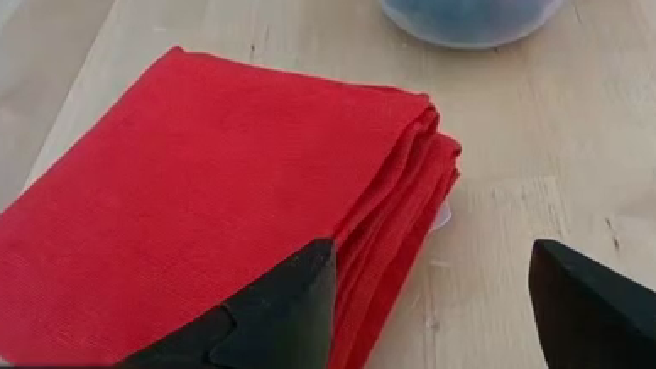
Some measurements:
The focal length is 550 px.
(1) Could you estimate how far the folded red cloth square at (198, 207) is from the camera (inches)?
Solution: 6.0 in or so.
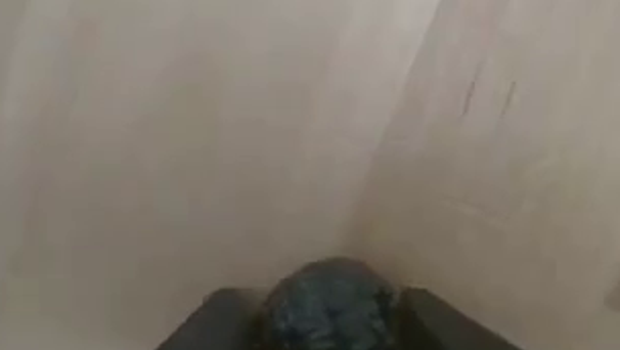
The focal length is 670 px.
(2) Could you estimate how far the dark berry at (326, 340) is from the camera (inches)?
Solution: 3.7 in or so.
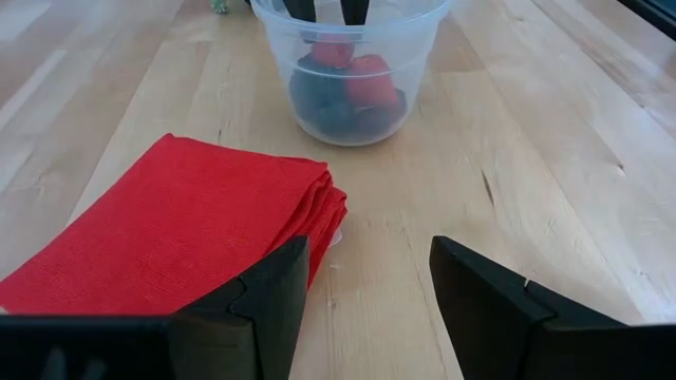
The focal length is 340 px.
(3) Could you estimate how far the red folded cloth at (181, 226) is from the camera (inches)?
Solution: 5.8 in or so.
